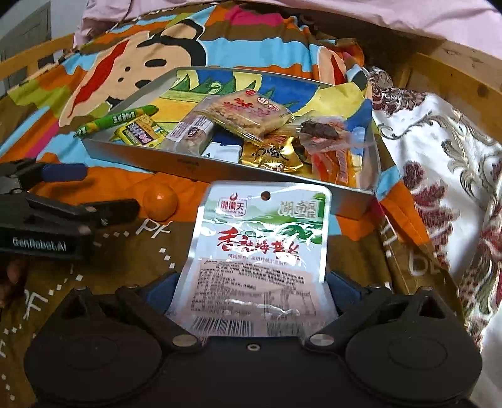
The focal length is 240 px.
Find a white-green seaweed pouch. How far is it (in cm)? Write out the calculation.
Pixel: (260, 247)
Edge pixels: (187, 258), (326, 261)
Span in pixels = √((326 − 187)² + (261 − 258)²) = 139 px
Real span ≈ 8.5 cm
Depth = focal length × real span ÷ span in pixels = 240 × 8.5 ÷ 139 = 14.7 cm
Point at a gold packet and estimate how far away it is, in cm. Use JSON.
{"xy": [270, 154], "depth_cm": 22.8}
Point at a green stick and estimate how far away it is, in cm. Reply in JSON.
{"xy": [115, 120], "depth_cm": 25.9}
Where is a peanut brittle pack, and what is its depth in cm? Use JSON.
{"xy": [248, 111], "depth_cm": 24.4}
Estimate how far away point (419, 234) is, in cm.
13.5
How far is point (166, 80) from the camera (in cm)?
36.1
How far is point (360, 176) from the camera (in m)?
0.217
